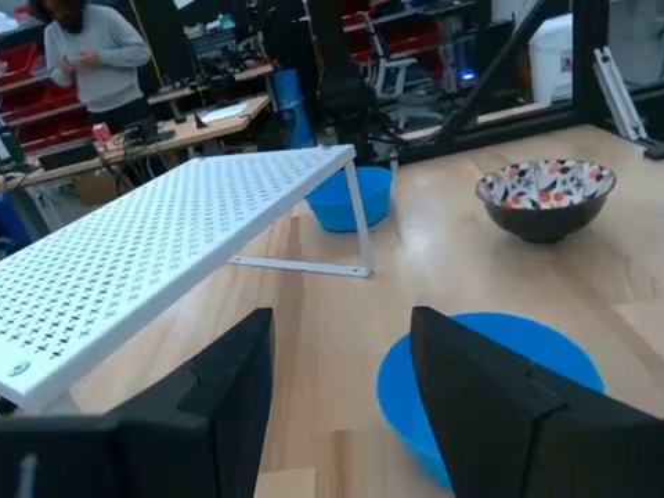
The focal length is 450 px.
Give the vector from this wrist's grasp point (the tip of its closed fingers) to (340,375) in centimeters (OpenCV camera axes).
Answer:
(0.3, 7.9, 24.0)

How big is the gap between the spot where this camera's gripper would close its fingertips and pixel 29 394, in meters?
0.16

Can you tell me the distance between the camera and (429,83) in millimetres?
4043

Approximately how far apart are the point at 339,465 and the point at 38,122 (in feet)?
12.48

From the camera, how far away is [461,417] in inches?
3.22

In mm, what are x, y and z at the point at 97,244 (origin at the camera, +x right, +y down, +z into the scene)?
(-182, -4, 336)

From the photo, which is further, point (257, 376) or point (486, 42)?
point (486, 42)

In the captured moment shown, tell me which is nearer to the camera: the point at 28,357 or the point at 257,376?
the point at 257,376

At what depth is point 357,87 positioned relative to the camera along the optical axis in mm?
668

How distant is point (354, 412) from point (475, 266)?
20.4cm

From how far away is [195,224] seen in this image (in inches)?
12.69

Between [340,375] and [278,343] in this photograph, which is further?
[278,343]

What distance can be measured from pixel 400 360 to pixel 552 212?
0.21 metres

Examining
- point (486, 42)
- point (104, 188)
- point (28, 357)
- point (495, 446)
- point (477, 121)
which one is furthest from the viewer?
point (486, 42)

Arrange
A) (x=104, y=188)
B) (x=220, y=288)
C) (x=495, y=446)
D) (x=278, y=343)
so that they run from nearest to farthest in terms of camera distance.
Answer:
(x=495, y=446), (x=278, y=343), (x=220, y=288), (x=104, y=188)

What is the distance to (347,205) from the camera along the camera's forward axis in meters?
0.54

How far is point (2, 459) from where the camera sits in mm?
34

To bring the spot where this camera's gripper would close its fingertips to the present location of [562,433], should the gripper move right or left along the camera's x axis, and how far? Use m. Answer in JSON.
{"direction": "right", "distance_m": 0.025}

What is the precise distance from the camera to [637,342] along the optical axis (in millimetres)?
318

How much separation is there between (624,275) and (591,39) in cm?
45.3

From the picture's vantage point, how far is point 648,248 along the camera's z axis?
0.41m

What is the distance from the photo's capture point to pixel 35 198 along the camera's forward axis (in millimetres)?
2706

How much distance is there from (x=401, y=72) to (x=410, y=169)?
11.714 ft

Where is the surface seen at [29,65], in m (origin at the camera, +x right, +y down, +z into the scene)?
(-2.225, -1.351, 3.151)

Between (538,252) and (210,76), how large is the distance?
3076mm

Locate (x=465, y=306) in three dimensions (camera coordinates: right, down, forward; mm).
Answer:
(114, 50, 393)

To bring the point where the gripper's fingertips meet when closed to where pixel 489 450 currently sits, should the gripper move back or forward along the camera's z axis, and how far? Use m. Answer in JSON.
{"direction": "back", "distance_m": 0.037}
